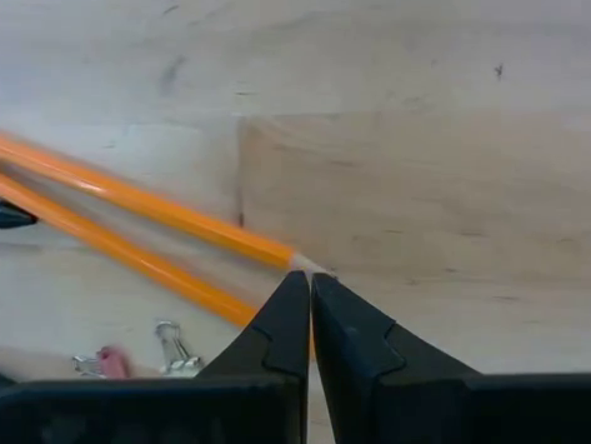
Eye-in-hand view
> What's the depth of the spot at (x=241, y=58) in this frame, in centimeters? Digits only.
11.0
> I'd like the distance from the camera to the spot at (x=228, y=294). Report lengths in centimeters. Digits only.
13.1
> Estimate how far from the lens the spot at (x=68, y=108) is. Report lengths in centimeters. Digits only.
12.7
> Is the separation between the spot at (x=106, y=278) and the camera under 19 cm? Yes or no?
Yes.
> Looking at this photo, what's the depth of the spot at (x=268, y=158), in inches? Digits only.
4.6
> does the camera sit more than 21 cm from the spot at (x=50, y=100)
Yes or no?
No.
